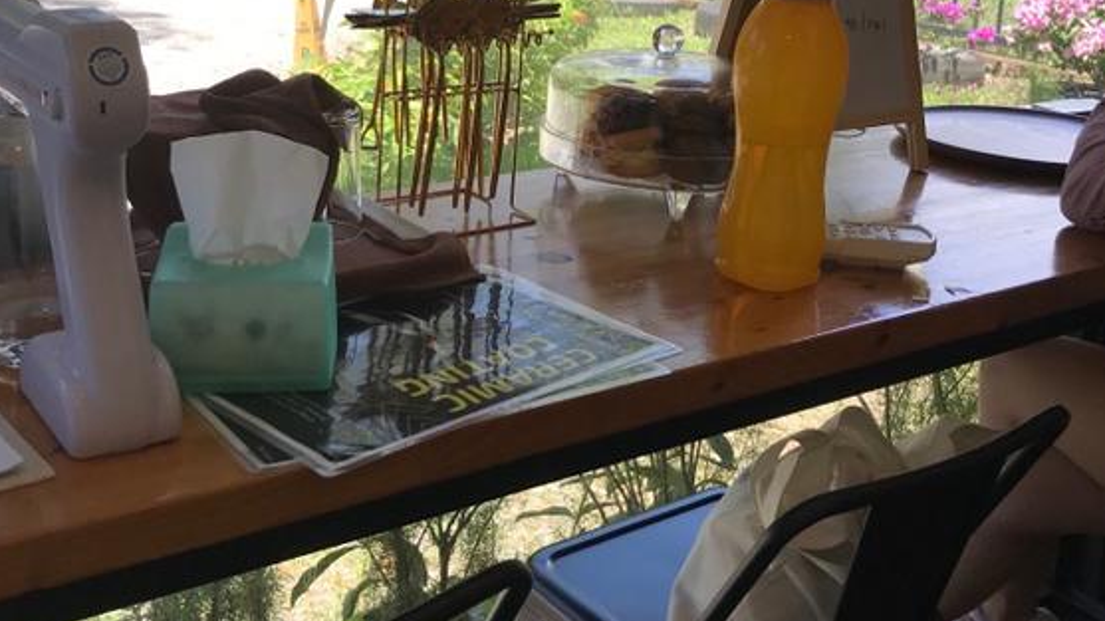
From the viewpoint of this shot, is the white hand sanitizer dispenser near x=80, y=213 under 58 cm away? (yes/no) No
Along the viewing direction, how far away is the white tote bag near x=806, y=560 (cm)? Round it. 136 cm
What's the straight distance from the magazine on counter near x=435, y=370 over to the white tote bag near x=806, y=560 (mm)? 267 mm
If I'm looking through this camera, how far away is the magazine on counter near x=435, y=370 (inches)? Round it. 52 in
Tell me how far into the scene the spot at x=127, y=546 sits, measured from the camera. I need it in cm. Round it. 113 cm
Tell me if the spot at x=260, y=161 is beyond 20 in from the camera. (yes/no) Yes
